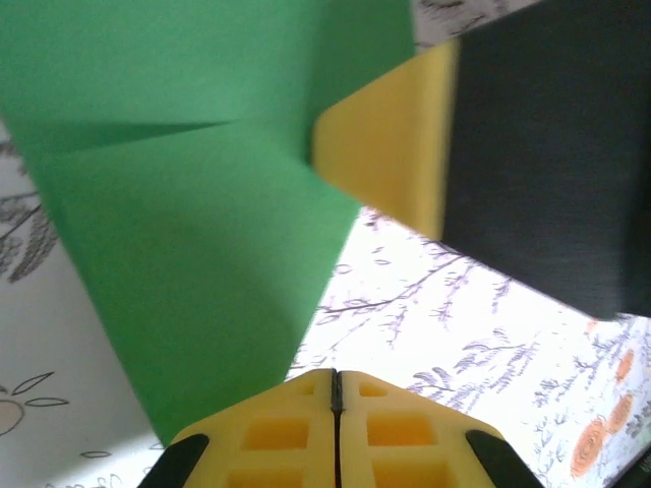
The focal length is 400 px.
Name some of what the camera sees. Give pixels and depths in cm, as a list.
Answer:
- green paper (193, 225): 8.9 cm

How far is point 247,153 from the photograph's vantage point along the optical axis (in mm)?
92

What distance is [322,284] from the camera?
0.364 ft

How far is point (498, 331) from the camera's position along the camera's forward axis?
0.16m

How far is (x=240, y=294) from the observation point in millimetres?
98

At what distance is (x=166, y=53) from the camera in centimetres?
7.9

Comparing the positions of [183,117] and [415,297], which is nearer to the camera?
[183,117]

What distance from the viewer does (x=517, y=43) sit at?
6.3 centimetres

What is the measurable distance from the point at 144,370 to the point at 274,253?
0.04 metres

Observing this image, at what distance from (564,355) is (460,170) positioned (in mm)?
175

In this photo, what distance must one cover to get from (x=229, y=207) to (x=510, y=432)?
0.17 m

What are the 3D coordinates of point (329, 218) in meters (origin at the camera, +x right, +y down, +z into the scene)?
(0.000, -0.007, 0.108)

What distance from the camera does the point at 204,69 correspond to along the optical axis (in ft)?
0.27

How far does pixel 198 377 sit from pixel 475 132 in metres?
0.08

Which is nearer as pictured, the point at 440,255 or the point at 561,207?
the point at 561,207

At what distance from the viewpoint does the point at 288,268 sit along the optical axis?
10.4cm

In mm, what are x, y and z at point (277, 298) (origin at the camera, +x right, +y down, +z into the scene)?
(-14, 14, 104)

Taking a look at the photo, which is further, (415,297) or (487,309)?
(487,309)
